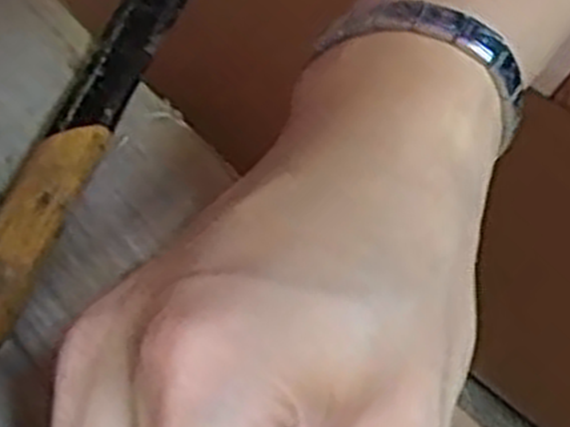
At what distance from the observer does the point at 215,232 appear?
0.191 meters

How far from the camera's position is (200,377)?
0.161 metres

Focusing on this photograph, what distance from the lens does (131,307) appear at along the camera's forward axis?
0.181 m

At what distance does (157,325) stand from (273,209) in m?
0.038

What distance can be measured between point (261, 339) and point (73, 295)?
150 millimetres

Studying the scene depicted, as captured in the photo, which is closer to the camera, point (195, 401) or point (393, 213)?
point (195, 401)

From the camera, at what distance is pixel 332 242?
18.6 cm

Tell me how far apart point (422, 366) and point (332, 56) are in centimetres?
8.8

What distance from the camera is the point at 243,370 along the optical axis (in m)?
0.163

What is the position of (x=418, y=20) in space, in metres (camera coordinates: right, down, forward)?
(0.031, -0.044, 0.232)

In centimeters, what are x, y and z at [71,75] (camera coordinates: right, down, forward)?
(-7.5, -4.9, 36.8)

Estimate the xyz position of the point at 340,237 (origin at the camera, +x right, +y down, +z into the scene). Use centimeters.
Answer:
(1.0, 0.4, 18.7)

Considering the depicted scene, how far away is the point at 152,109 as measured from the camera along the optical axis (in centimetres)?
35.7

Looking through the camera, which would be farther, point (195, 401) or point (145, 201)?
point (145, 201)

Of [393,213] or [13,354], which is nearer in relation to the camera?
[393,213]

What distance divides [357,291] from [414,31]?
0.255ft

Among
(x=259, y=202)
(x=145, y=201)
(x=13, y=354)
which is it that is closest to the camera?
(x=259, y=202)

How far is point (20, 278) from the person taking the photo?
0.967ft

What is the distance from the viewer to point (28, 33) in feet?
1.260

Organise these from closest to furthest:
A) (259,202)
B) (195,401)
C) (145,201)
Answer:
1. (195,401)
2. (259,202)
3. (145,201)

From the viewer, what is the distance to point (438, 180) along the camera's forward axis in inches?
8.28

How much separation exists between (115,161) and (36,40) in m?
0.070
